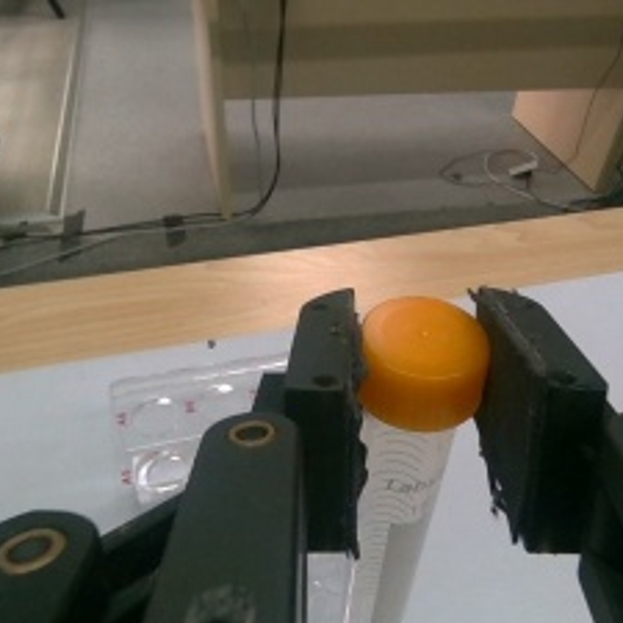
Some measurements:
What would you say the width of the orange cap near x=425, y=344 is? Answer in cm. Number only.
1.9
how far away is the orange cap near x=425, y=344 from the camera in this shot
Answer in cm. Number only.
9.6
